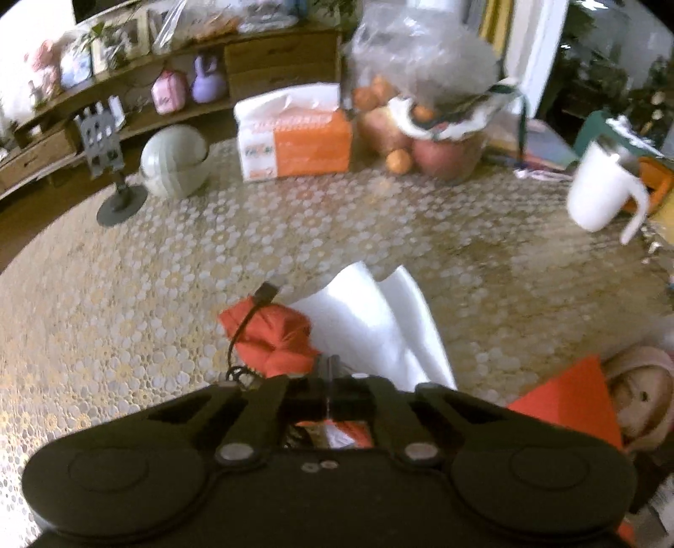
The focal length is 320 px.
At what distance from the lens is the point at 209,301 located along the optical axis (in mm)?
274

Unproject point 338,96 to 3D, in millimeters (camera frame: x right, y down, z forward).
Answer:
(8, -230, 326)

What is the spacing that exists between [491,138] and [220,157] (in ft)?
1.341

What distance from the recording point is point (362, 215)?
0.340m

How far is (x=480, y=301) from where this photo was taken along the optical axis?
27.9 cm

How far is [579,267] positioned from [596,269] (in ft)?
0.126

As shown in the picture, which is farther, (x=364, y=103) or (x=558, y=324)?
(x=364, y=103)

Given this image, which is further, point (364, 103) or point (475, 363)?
point (364, 103)

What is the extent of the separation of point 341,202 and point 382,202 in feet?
0.156

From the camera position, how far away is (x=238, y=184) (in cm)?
36.9

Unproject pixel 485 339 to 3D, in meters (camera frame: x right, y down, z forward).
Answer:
(0.139, 0.046, 0.257)

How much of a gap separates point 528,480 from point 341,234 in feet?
0.965

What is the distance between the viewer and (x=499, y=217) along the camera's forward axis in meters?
0.350

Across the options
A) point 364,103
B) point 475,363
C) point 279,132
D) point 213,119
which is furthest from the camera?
point 213,119

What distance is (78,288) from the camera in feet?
0.910

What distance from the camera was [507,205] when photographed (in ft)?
1.198

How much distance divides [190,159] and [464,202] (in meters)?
0.335

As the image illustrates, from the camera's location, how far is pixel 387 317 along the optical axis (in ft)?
0.786

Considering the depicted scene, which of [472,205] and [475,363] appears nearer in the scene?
[475,363]

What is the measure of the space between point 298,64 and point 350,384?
1501 mm

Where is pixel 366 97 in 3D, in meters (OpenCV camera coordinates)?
(0.045, -0.245, 0.347)

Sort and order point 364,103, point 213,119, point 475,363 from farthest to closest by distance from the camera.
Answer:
point 213,119
point 364,103
point 475,363

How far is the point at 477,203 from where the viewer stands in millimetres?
361
